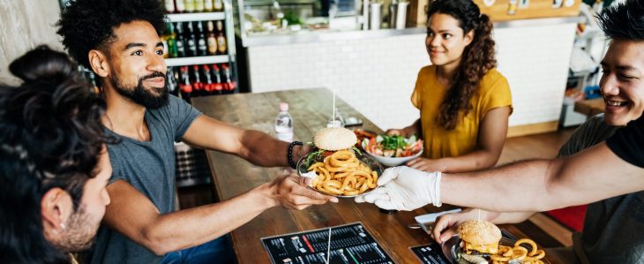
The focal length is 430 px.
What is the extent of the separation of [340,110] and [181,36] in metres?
1.96

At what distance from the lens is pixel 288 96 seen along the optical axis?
338 centimetres

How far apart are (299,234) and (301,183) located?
27cm

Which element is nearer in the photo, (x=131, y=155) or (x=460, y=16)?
(x=131, y=155)

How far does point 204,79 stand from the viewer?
14.2ft

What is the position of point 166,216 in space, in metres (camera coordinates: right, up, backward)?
(-0.52, -0.28, -1.45)

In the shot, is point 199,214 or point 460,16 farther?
point 460,16

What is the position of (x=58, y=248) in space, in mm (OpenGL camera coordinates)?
(-594, -262, -980)

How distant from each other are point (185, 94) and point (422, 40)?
2.53m

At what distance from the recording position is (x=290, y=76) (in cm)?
447

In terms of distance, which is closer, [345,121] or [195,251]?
[195,251]

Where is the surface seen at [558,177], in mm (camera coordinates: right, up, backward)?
(813, -157, -1492)

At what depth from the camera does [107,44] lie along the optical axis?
176 centimetres

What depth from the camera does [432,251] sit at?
60.4 inches

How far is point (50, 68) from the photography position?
38.5 inches

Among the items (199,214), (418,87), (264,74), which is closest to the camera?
(199,214)

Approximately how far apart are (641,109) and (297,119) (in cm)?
185

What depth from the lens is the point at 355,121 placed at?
9.06 feet

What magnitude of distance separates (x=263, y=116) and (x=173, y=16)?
61.1 inches

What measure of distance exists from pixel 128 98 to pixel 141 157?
0.85ft

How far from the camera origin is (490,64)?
7.72 feet

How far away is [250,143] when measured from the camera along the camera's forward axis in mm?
2217

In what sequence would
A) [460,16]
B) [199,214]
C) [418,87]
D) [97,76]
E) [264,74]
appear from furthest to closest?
[264,74], [418,87], [460,16], [97,76], [199,214]
